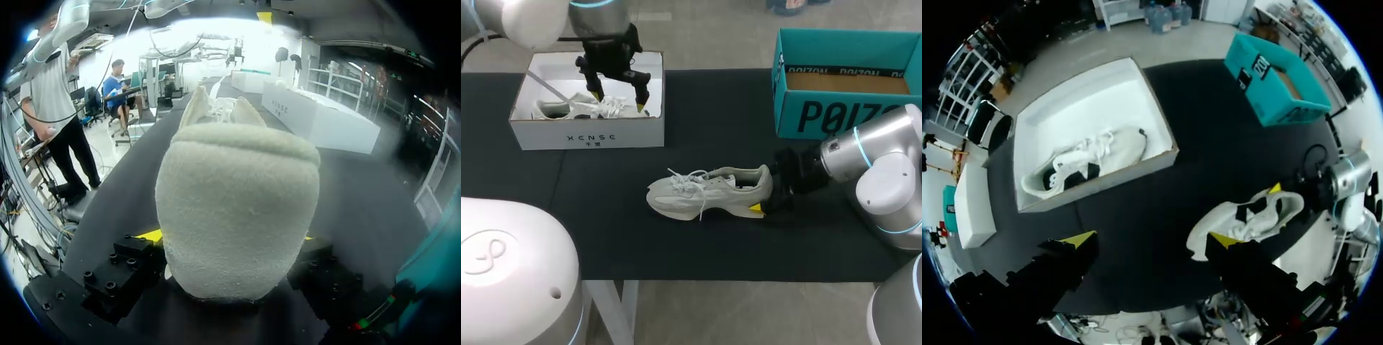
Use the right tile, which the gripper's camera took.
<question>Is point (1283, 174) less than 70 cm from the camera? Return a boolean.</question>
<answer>True</answer>
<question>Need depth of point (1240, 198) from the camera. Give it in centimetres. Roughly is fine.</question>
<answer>33 cm</answer>
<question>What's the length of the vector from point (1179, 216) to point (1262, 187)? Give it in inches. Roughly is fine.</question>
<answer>10 in</answer>
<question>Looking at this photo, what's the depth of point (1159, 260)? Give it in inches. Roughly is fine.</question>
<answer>12 in</answer>
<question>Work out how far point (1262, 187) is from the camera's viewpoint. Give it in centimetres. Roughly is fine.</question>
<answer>33 cm</answer>
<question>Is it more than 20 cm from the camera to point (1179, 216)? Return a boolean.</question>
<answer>True</answer>
